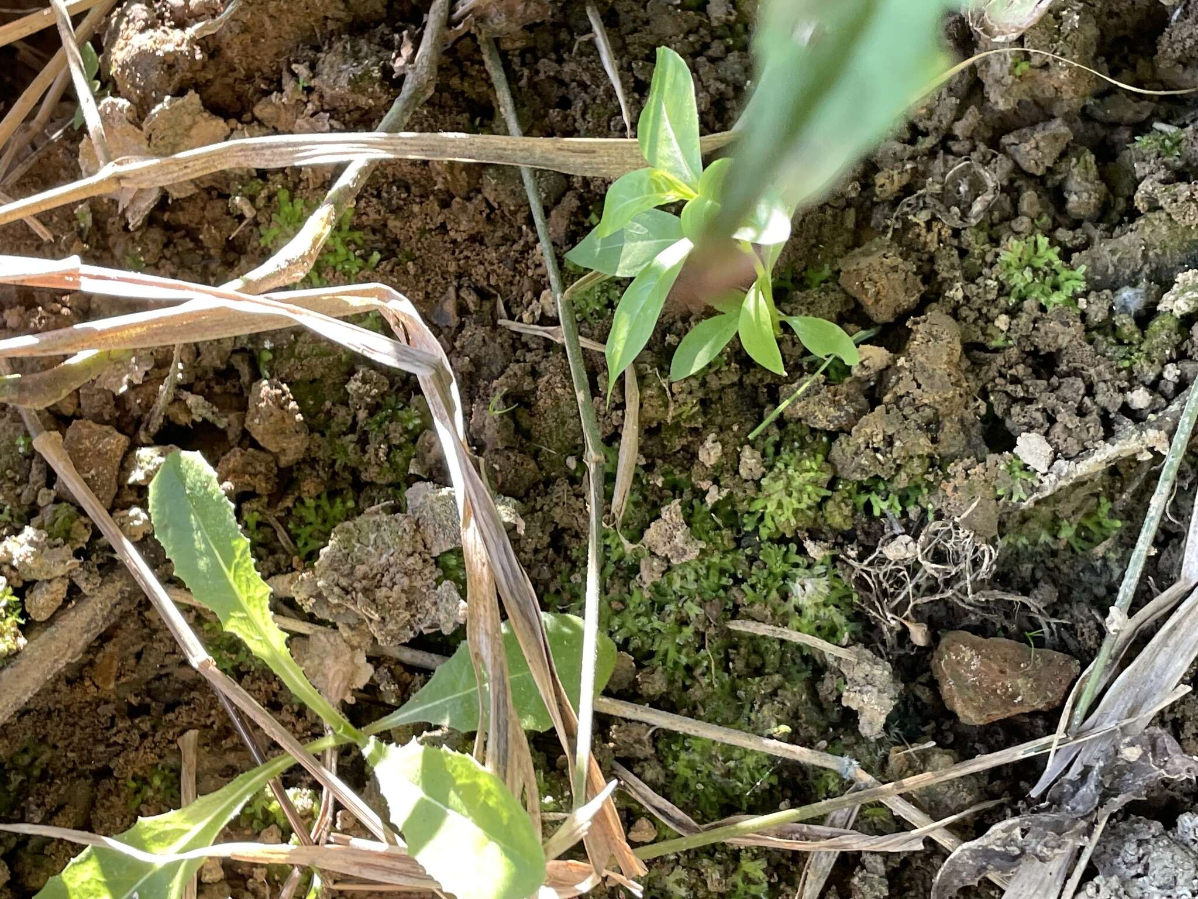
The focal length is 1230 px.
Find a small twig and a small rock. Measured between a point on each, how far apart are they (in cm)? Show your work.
Small twig: at (586, 431), depth ≈ 23.4 cm
Small rock: at (380, 583), depth ≈ 23.7 cm
Gap across the image ≈ 4.9 cm
Depth gap = 23.7 - 23.4 = 0.3 cm
Total distance = sqrt(gap across the image^2 + depth gap^2) = sqrt(4.9^2 + 0.3^2) = 4.9 cm
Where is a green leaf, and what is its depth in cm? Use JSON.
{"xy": [227, 569], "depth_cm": 22.0}
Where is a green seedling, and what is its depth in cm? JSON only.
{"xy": [677, 239], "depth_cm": 21.6}
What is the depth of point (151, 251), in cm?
25.4
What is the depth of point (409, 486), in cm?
24.9
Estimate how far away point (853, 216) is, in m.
0.24
